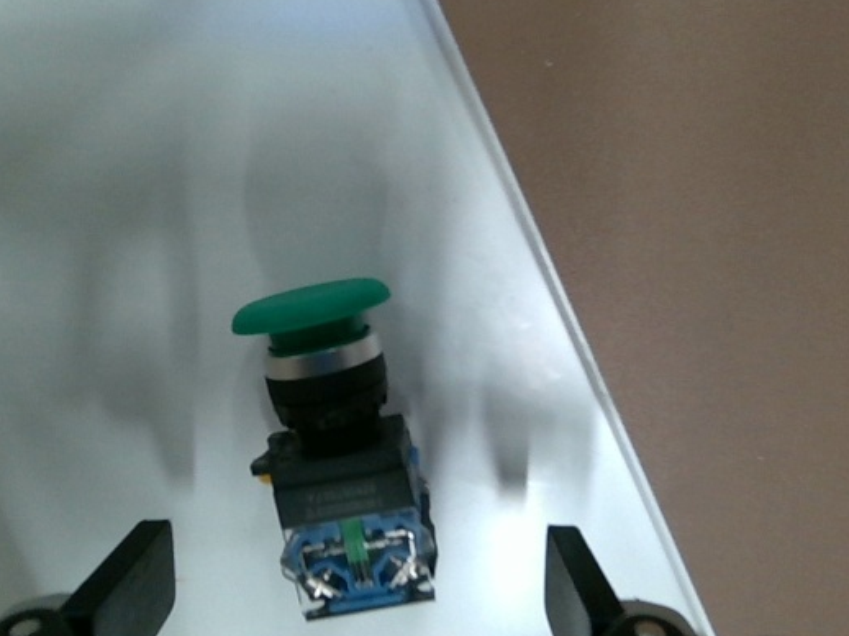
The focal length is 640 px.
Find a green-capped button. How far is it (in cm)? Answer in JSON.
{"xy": [310, 318], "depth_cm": 15.3}
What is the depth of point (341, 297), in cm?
15.5
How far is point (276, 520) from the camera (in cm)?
18.8
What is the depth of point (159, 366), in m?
0.185
